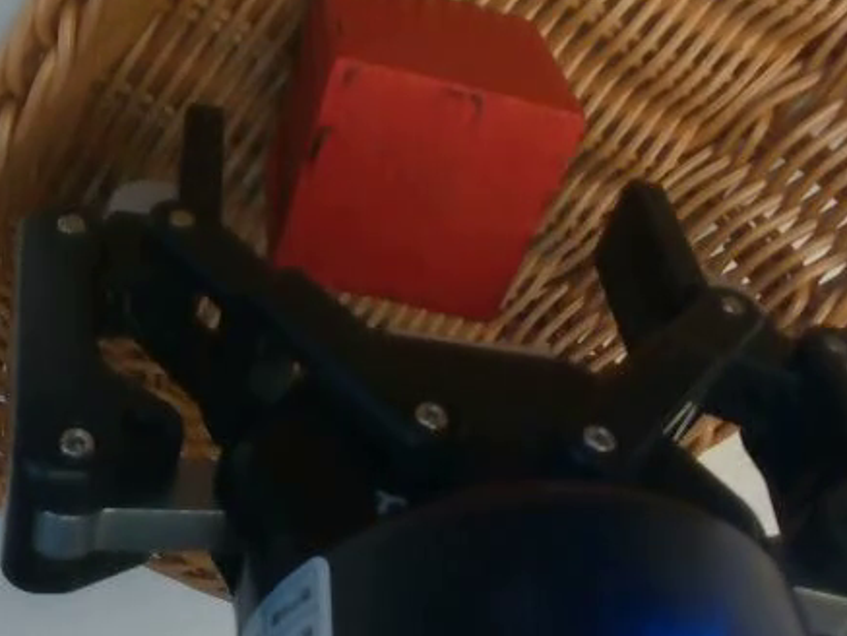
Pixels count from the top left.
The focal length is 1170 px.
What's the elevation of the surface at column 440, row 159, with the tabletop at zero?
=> 69 mm
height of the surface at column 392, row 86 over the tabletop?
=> 68 mm
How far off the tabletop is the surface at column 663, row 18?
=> 15 mm
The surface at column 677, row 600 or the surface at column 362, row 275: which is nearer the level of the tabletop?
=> The surface at column 362, row 275
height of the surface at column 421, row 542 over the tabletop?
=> 183 mm
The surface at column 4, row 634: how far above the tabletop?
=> 0 mm
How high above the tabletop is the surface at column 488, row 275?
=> 70 mm
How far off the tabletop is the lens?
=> 260 mm
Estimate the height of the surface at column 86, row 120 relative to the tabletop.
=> 16 mm
